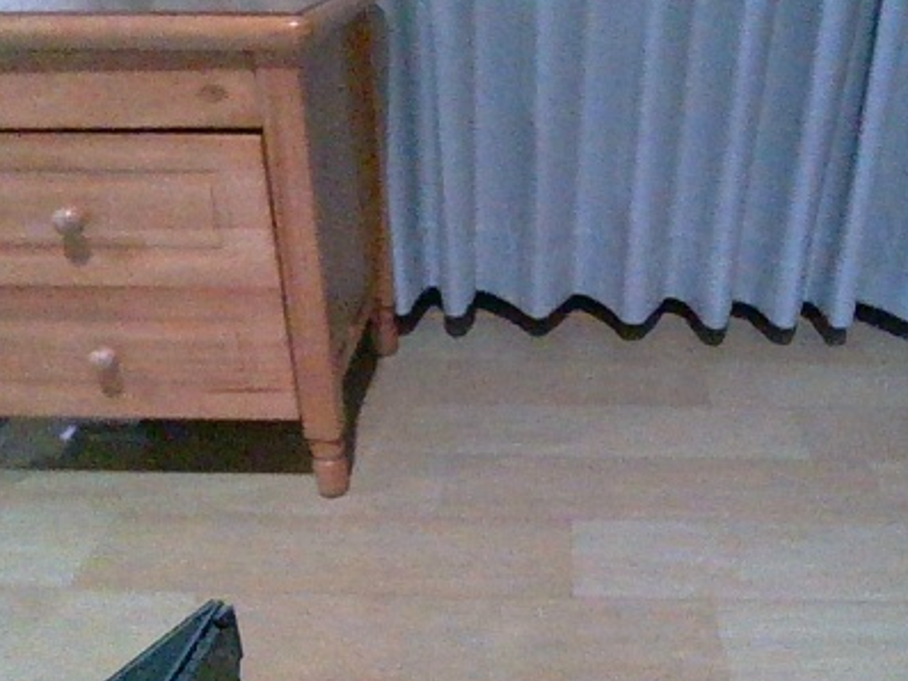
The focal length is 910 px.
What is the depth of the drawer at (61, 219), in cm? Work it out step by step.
Actual size ≈ 13.5 cm
Opposite edges: (61, 284), (63, 133)
Size in the image = √((63 − 61)² + (284 − 133)²) = 151 px
Depth = focal length × actual size ÷ size in the image = 910 × 13.5 ÷ 151 = 81.4 cm
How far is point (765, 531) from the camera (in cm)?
100.3
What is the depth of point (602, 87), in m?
1.069
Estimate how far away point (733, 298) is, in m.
1.258
